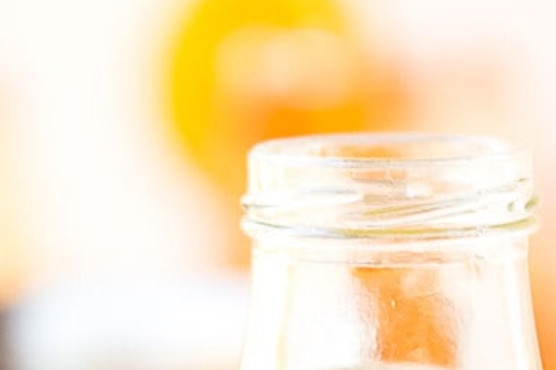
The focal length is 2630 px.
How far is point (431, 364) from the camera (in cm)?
39.3
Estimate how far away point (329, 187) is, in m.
0.386
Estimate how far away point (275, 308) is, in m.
0.397
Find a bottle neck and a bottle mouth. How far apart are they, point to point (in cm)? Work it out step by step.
Bottle neck: at (393, 323), depth ~ 39.3 cm
Bottle mouth: at (387, 189), depth ~ 38.5 cm
Gap in the image plane ~ 1.9 cm
Depth gap = 39.3 - 38.5 = 0.8 cm
Distance = sqrt(gap in the image plane**2 + depth gap**2) = sqrt(1.9**2 + 0.8**2) = 2.1 cm
